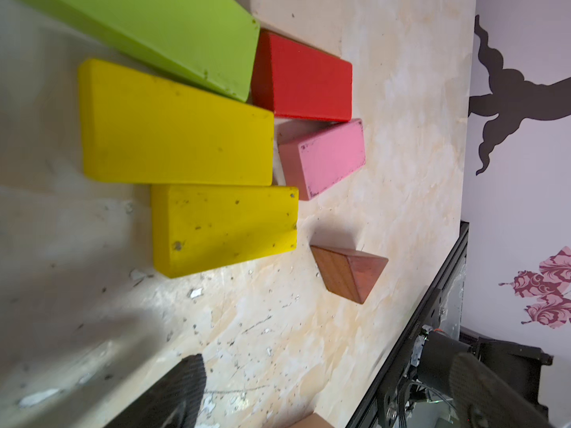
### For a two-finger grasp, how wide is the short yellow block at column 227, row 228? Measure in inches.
Roughly 1 inch

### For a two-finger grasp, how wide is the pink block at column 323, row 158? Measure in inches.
Roughly 1 inch

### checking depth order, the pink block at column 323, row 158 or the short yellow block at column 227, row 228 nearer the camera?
The short yellow block

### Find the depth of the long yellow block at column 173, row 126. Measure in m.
Roughly 0.08 meters

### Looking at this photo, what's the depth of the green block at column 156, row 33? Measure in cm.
Roughly 8 centimeters

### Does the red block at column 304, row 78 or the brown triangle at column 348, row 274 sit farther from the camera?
The brown triangle

